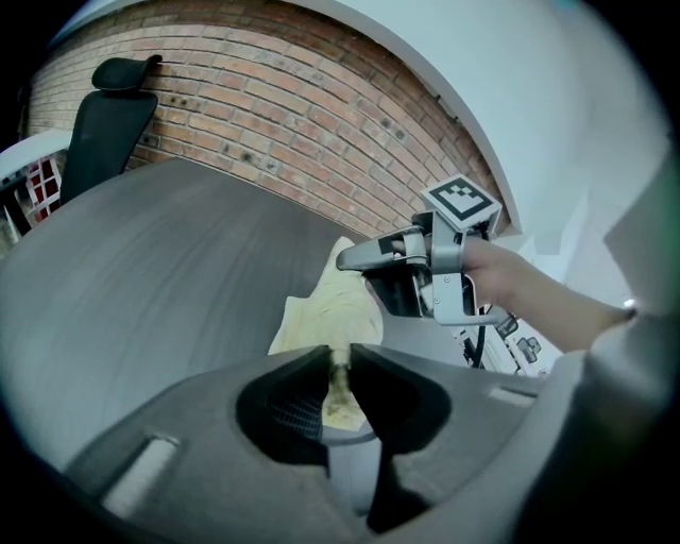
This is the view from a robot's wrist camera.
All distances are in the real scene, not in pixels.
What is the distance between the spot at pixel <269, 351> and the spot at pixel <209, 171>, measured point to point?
634 millimetres.

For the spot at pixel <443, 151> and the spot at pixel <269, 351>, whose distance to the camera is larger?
The spot at pixel <443, 151>.

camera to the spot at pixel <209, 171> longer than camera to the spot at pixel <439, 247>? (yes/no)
Yes.

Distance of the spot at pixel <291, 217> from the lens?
499 millimetres.

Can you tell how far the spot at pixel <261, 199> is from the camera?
481 millimetres.

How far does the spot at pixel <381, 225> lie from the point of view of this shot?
735 millimetres.

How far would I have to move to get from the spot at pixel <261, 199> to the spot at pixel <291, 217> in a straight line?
122 millimetres.

